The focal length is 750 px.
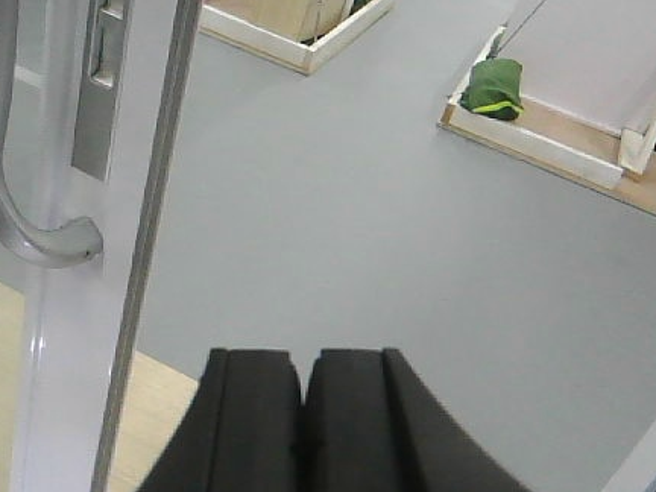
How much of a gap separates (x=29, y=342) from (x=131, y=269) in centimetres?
14.2

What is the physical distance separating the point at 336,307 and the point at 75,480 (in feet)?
3.316

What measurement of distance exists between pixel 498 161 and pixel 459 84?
59.1cm

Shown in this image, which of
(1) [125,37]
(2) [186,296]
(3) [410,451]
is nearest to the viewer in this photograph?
(3) [410,451]

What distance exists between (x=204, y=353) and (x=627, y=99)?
213.8 centimetres

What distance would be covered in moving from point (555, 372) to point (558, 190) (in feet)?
2.857

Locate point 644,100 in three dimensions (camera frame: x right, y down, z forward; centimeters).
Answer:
(120.2, -55.5, 288.3)

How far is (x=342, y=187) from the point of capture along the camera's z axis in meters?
2.086

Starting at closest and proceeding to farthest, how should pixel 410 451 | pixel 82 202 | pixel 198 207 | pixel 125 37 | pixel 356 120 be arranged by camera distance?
pixel 410 451, pixel 125 37, pixel 82 202, pixel 198 207, pixel 356 120

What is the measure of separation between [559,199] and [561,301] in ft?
1.751

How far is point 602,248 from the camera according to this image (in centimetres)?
223.9

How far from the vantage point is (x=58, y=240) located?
48.2cm

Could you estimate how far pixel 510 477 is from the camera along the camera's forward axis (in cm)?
8.5

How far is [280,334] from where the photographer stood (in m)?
1.573

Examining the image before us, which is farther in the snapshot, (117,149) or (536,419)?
(536,419)

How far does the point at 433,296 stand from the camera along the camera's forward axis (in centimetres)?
182.8

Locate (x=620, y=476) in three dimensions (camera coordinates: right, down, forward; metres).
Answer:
(0.196, 0.154, 0.523)

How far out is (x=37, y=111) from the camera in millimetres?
463

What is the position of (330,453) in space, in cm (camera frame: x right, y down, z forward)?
(0.0, 2.4, 9.0)

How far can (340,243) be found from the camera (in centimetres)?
188.1

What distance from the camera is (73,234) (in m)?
0.493

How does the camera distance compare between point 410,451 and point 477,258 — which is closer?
point 410,451

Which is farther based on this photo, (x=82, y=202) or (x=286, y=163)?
(x=286, y=163)
